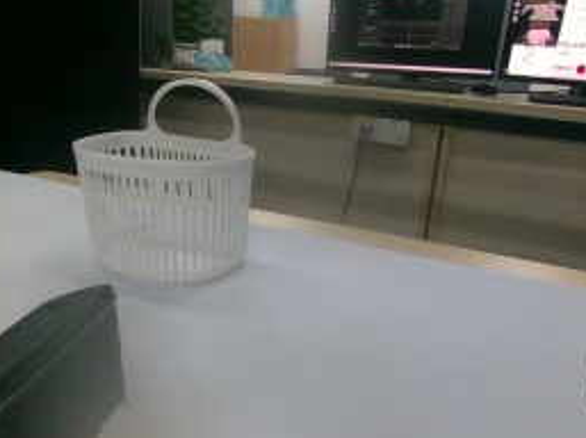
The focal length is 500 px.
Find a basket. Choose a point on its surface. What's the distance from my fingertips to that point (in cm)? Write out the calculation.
Where the fingertips would meet: pixel (350, 297), depth ≈ 11.2 cm
Basket: pixel (165, 199), depth ≈ 34.0 cm
Ahead = object depth - fingertip depth = 34.0 - 11.2 = 22.8 cm
Right of the fingertips ≈ -10.9 cm
Down from the fingertips ≈ -5.3 cm
Total distance = sqrt(ahead^2 + right^2 + down^2) = sqrt(22.8^2 + (-10.9)^2 + (-5.3)^2) = 25.8 cm
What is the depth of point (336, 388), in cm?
26.8
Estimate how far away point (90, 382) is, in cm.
7.6
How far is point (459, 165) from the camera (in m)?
1.478
